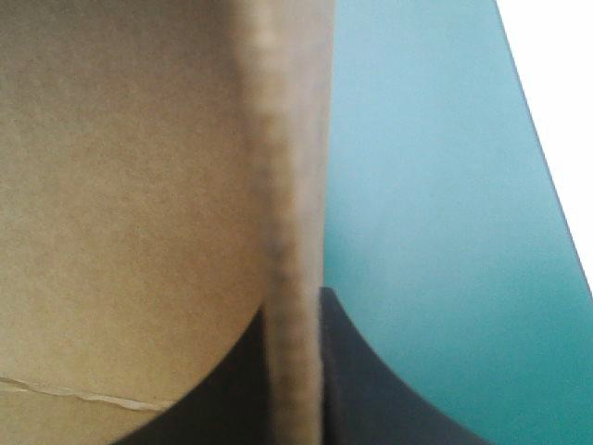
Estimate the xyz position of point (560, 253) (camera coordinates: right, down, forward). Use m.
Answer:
(0.170, 0.034, 0.296)

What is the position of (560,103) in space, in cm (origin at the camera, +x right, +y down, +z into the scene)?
(17.0, -6.3, 29.7)

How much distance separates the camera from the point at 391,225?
29.7 cm

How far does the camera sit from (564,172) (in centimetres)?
29.7

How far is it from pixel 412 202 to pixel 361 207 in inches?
1.29

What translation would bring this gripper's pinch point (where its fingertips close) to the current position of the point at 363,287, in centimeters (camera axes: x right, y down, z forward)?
(4.3, 2.4, 17.5)

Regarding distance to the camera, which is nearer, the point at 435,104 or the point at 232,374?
the point at 232,374

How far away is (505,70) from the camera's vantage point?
0.969 feet

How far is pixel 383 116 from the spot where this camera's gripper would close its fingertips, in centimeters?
20.3

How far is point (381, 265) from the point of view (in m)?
0.30

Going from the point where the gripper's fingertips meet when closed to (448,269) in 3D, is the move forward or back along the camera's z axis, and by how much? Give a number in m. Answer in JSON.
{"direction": "forward", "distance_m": 0.174}

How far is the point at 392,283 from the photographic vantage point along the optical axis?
29.7 centimetres

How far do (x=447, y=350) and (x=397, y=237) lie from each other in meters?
0.08

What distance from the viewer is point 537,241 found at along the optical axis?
0.30 meters

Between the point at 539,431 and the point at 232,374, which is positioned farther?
the point at 539,431

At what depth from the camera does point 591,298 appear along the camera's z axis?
29.6cm

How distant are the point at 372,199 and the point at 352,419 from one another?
0.24m

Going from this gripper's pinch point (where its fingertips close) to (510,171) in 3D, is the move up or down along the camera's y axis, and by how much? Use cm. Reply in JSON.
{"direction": "up", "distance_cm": 5.1}

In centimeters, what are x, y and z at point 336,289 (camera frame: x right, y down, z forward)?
(2.7, 5.8, 29.8)

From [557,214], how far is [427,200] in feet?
0.27

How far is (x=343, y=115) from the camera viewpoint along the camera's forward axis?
0.30m

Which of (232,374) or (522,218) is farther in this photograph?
(522,218)

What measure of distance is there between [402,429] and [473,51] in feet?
0.93

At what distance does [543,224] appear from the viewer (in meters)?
0.30

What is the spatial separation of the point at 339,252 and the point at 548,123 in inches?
6.20
